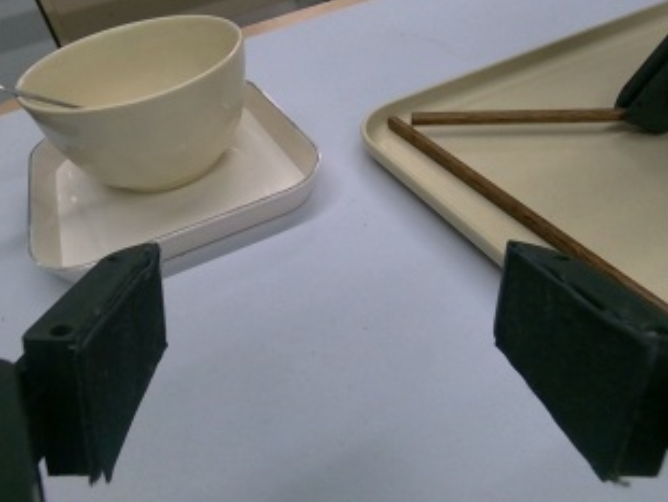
Which thirds line could the beige tray at (630, 188) reach without crossing the centre of the frame: right or left?

right

Would the centre of the photo get closer to the small plate at (93, 218) if the small plate at (93, 218) were nudged slightly leftward?

no

